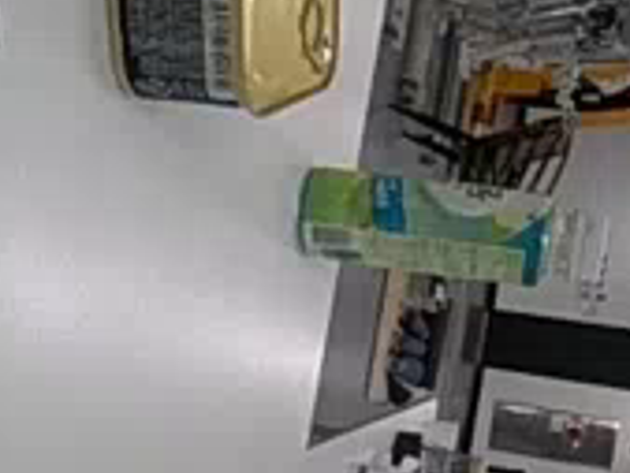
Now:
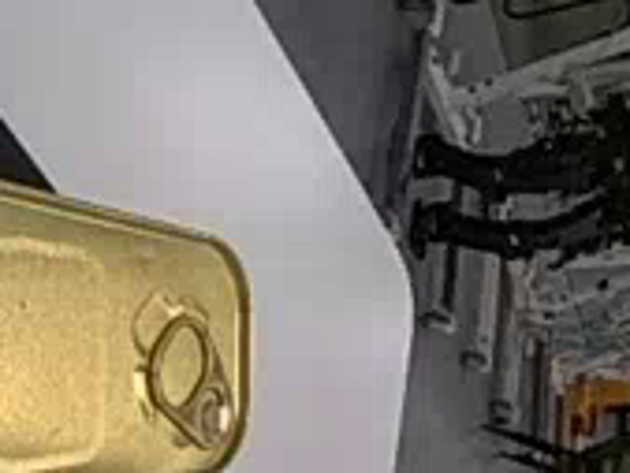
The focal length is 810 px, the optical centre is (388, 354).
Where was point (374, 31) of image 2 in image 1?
out of view
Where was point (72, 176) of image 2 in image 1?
out of view
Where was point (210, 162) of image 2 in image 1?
out of view
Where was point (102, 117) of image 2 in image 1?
out of view
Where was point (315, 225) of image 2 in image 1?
out of view
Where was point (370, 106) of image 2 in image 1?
out of view
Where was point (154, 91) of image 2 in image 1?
out of view
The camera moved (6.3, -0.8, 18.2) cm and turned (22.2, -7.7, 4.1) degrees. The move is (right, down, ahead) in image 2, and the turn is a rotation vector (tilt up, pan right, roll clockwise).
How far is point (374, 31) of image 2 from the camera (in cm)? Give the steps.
Same point in image 1: out of view, so can't triangulate
Estimated depth ≈ 250.0 cm
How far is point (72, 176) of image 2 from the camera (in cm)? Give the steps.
Same point in image 1: out of view, so can't triangulate
Estimated depth ≈ 24.4 cm
